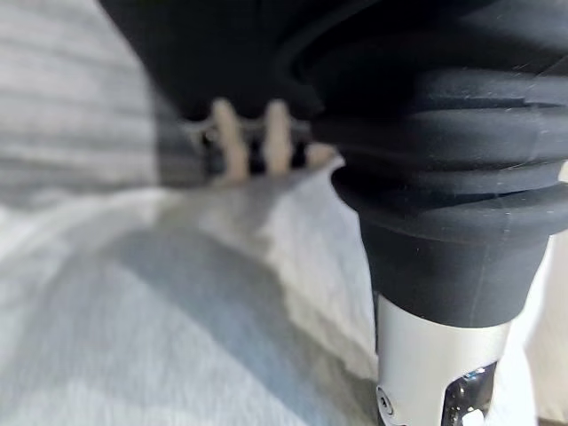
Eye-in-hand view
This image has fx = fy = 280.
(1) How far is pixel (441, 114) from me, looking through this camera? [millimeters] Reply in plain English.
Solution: 57 millimeters from the camera.
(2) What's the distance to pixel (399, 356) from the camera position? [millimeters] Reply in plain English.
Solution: About 92 millimeters from the camera.
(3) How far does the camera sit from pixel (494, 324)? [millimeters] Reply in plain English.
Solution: Roughly 79 millimeters.
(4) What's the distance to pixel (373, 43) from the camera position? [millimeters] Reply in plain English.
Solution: Around 61 millimeters.
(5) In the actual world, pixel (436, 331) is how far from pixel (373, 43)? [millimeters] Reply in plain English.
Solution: Close to 78 millimeters.
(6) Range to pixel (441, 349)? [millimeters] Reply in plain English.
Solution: It's about 84 millimeters away.
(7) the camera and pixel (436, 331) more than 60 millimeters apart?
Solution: Yes
